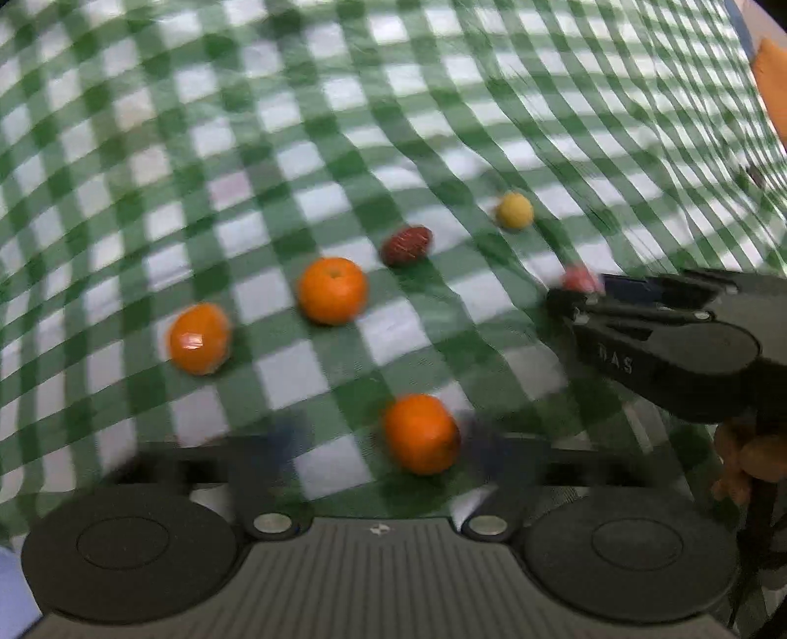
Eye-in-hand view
<question>Robot gripper fingers open to 4.2 centimeters: is the dark red date narrow enough to fit between them?</question>
<answer>Yep</answer>
<question>Which side of the image would the yellow fruit at pixel 514,210 move toward on its way to the green checked cloth at pixel 315,162, the left or the right?</question>
<answer>Left</answer>
<question>Tell me the move, in the camera's own directions (left/right, up/down, forward/back), that brings the dark red date at pixel 408,244 to where the yellow fruit at pixel 514,210 is. [cm]</question>
<answer>Right 7.4 centimeters / up 3.0 centimeters / forward 1.4 centimeters</answer>
